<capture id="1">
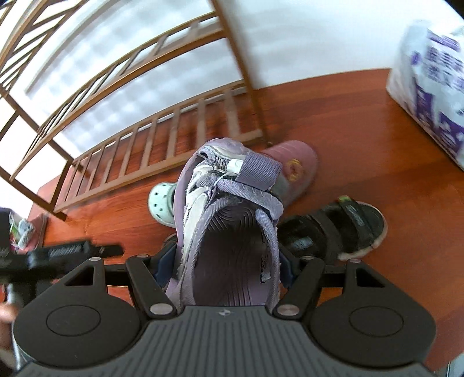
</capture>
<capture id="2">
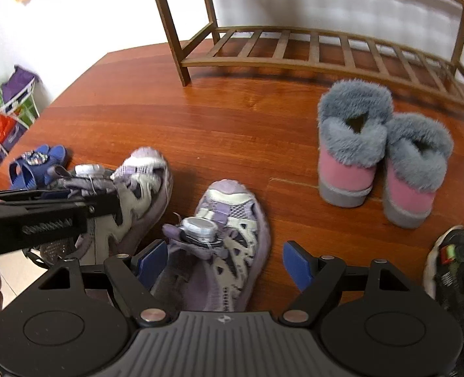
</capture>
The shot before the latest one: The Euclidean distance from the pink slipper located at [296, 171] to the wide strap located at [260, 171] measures 23.9 centimeters.
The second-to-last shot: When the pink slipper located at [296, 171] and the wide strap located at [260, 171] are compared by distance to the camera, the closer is the wide strap.
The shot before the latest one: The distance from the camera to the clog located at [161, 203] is 38.6 centimeters.
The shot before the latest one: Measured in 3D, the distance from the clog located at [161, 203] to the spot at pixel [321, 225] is 28.0 centimeters.
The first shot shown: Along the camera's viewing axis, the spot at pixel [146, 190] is 48.0 centimeters out.
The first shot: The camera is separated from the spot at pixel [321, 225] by 22.1 centimeters.
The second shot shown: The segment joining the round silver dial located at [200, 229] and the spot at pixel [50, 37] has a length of 123.9 centimeters.
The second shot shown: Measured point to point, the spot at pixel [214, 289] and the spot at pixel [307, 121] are 29.0 centimeters apart.
